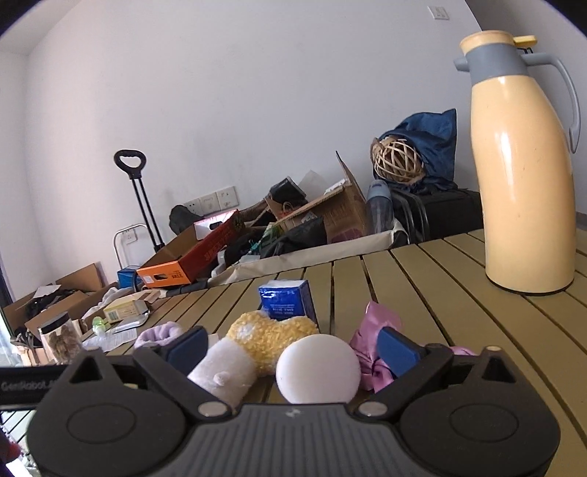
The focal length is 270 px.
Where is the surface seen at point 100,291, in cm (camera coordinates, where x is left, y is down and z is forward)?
(100.7, 14.0, 114.9)

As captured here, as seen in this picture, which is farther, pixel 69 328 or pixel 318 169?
pixel 318 169

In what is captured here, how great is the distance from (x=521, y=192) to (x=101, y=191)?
1.651 m

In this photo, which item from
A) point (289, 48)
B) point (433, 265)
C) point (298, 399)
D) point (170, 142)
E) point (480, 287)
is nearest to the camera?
point (298, 399)

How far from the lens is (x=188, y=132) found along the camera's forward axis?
3.454 ft

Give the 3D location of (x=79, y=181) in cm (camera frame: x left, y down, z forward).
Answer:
(125.9, -48.5, 116.8)

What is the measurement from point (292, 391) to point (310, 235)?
0.472 meters

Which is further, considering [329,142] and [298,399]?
[329,142]

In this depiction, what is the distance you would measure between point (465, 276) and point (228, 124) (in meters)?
1.065

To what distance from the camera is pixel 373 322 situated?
20.7 centimetres

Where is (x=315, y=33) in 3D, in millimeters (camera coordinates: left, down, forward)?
(-87, -998, 857)

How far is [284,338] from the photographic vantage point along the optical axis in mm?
231

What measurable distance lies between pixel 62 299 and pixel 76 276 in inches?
7.59

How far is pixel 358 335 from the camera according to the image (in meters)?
0.214

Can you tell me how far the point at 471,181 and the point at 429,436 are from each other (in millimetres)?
1242

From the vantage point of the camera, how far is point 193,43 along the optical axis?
0.903 meters

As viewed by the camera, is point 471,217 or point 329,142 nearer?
point 471,217

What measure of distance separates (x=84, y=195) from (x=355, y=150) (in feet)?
4.799

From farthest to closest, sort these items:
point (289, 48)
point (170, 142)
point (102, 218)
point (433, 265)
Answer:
1. point (102, 218)
2. point (170, 142)
3. point (289, 48)
4. point (433, 265)

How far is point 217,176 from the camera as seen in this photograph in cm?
110.3

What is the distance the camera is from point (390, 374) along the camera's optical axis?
0.521 ft

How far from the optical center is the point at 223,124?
1030 millimetres

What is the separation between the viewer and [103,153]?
1.109 metres
